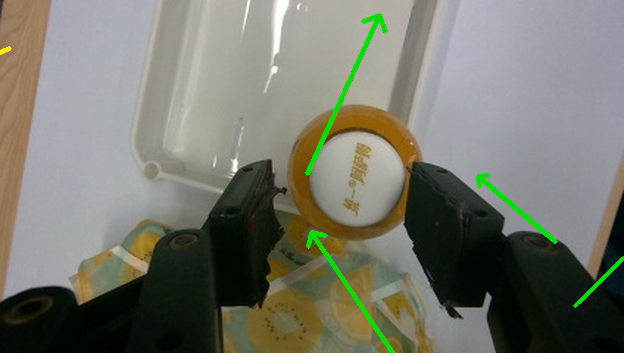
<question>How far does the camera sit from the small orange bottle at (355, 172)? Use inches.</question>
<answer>It's 4.4 inches away.</answer>
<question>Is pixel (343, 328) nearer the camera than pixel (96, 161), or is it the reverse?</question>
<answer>Pixel (343, 328) sits closer.</answer>
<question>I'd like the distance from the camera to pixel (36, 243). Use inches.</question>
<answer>Looks like 12.3 inches.</answer>
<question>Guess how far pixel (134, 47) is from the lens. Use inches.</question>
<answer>It's about 11.3 inches away.</answer>
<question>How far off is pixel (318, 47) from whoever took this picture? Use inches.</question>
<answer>About 10.3 inches from the camera.</answer>
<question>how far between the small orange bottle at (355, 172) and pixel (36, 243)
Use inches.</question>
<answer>approx 14.0 inches</answer>
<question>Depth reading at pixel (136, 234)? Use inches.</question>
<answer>The camera is 9.3 inches from pixel (136, 234).</answer>
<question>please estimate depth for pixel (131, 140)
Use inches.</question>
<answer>Close to 9.8 inches.</answer>
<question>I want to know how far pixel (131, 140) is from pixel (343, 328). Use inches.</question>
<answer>That's roughly 8.2 inches.</answer>
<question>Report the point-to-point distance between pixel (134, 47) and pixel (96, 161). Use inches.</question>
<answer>About 4.4 inches.</answer>
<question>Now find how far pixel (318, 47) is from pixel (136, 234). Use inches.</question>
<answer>8.0 inches or so.</answer>
